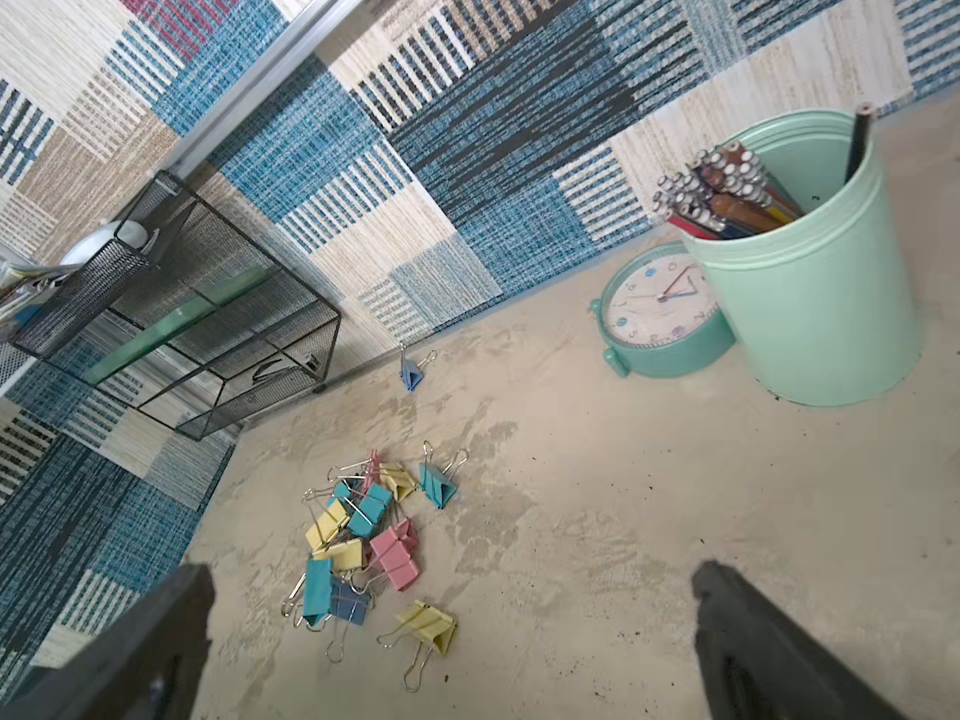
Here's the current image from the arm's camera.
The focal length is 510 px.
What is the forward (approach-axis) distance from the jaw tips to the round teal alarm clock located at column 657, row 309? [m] 0.35 m.
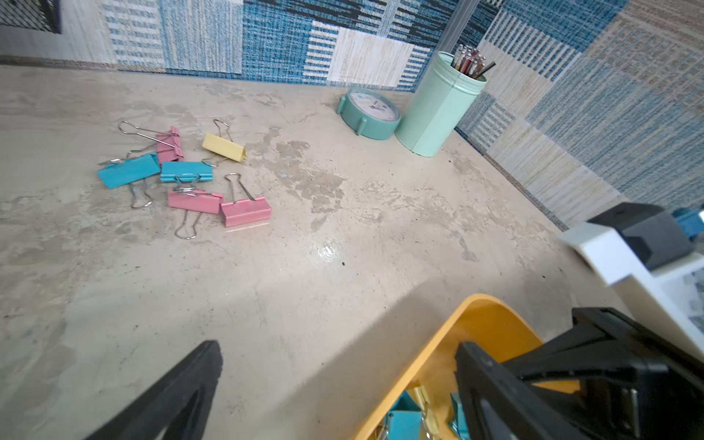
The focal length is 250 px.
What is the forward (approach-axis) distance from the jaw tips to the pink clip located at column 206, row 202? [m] 0.18 m.
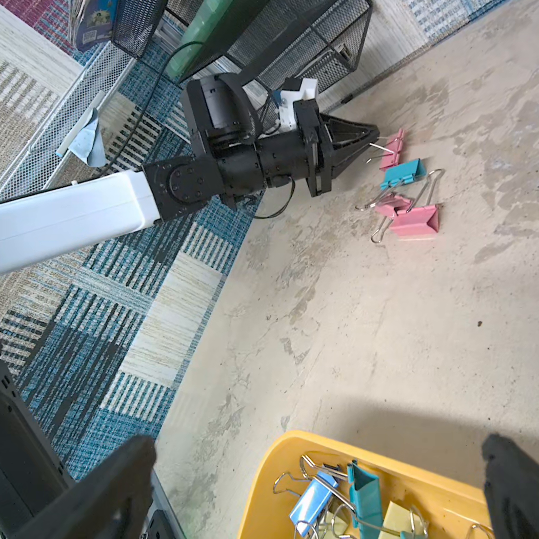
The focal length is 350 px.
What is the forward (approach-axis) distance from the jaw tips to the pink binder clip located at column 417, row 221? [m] 0.28 m.
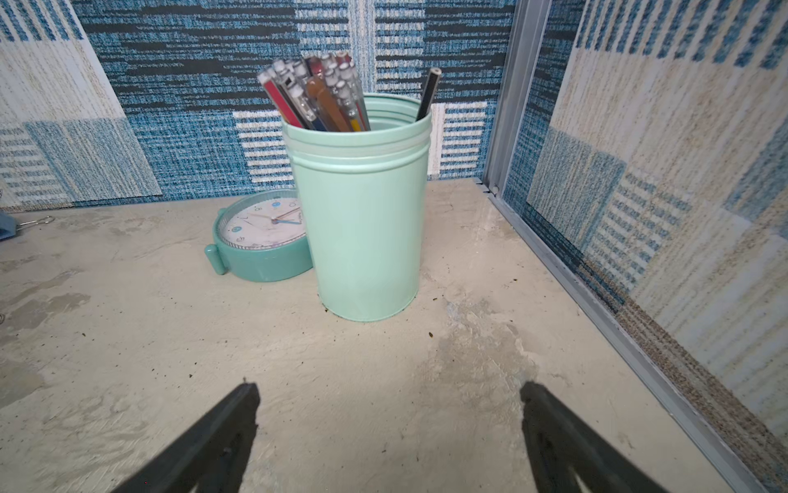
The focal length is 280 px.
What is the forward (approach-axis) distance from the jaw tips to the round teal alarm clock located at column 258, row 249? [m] 0.18 m.
